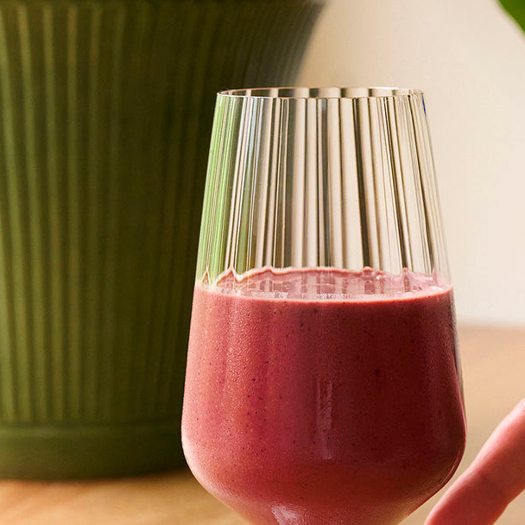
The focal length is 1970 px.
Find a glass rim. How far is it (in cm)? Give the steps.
Location: (320, 92)
Endpoints: (218, 92), (421, 92)
Size in pixels = 421 − 218 = 203 px
Actual size ≈ 5.1 cm
Distance = focal length × actual size ÷ size in pixels = 1970 × 5.1 ÷ 203 = 49.5 cm
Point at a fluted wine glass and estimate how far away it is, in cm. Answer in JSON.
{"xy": [320, 391], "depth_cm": 47.4}
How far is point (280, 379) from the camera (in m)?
0.476
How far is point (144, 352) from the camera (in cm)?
74.3
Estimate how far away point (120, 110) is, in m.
0.704
